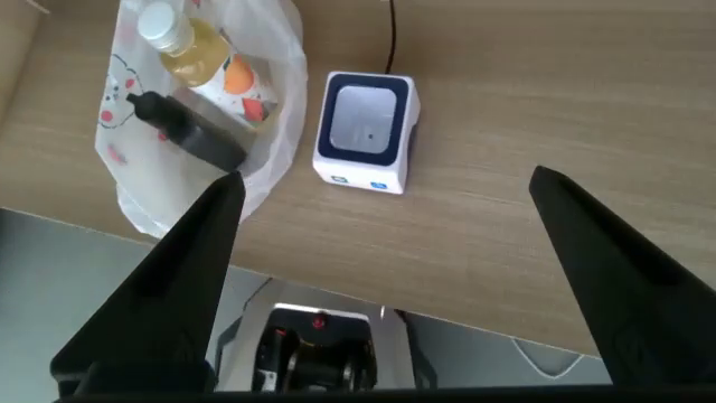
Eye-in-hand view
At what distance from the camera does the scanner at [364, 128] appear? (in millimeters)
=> Roughly 372mm from the viewpoint.
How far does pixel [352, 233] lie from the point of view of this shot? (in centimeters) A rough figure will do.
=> Roughly 41cm.
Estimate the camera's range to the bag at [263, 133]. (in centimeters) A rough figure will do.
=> The depth is 46cm.
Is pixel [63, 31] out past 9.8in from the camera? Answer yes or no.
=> Yes
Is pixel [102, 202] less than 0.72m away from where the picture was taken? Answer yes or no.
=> Yes
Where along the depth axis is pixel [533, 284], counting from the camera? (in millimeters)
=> About 359mm from the camera.
